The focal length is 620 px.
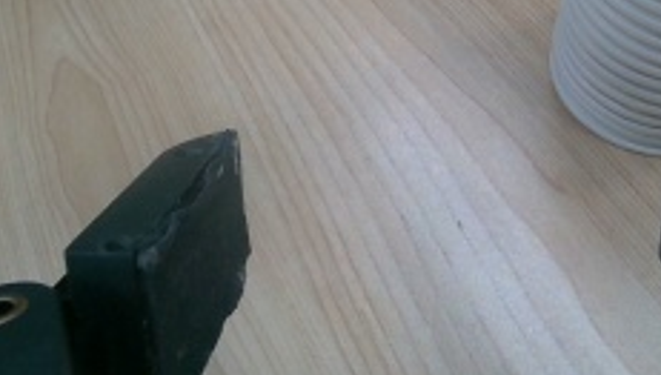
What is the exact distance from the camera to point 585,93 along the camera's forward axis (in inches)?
7.46

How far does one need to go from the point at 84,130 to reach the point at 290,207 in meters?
0.085

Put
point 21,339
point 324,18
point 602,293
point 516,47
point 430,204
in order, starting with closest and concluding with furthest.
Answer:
point 21,339 → point 602,293 → point 430,204 → point 516,47 → point 324,18

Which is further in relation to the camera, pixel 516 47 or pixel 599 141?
pixel 516 47

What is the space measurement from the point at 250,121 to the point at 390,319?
0.285 feet

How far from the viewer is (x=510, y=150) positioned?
0.657 ft

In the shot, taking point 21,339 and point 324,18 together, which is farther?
point 324,18

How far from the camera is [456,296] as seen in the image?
0.592 ft

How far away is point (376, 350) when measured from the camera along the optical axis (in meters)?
0.177

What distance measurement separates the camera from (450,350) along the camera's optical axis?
174 mm

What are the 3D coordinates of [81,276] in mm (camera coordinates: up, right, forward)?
(-9, -26, 69)

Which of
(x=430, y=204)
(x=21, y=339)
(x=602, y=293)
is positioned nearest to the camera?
(x=21, y=339)

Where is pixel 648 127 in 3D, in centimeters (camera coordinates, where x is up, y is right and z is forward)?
(1.8, 9.7, 18.0)

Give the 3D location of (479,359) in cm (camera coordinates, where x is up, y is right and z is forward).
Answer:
(-4.7, 4.1, 17.1)

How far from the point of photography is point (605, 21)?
0.161m

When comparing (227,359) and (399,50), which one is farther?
(399,50)

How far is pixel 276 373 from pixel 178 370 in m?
0.108

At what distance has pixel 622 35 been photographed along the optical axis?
0.159 metres

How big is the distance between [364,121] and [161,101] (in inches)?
3.00

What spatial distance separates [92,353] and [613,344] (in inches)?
5.58

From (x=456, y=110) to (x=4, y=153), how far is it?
160mm

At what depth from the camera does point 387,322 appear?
0.592 feet

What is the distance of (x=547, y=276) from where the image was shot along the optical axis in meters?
0.178
